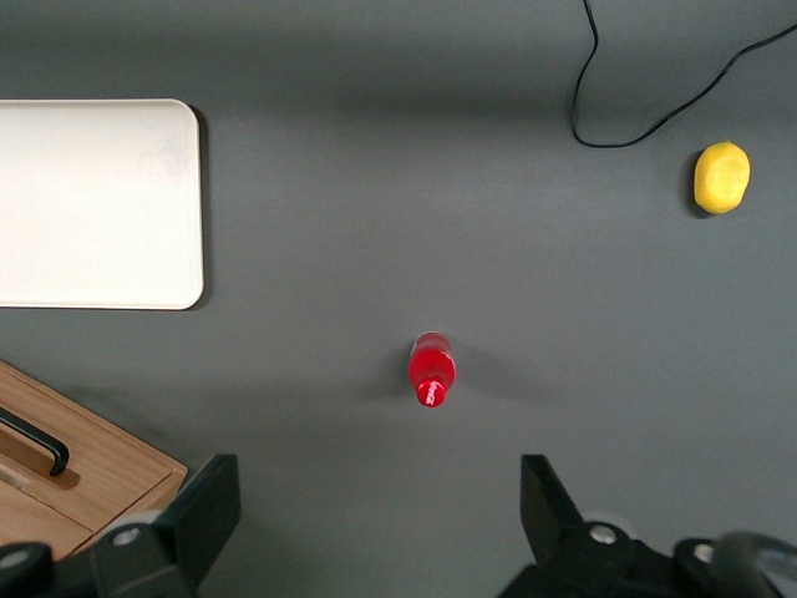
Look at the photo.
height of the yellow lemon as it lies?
roughly 4.0 cm
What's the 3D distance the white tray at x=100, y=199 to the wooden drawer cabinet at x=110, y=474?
roughly 35.0 cm
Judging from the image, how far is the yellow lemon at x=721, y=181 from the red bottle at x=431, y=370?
roughly 40.9 cm
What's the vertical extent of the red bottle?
roughly 18.4 cm
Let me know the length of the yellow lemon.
roughly 8.3 cm
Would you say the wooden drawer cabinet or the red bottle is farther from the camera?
the wooden drawer cabinet
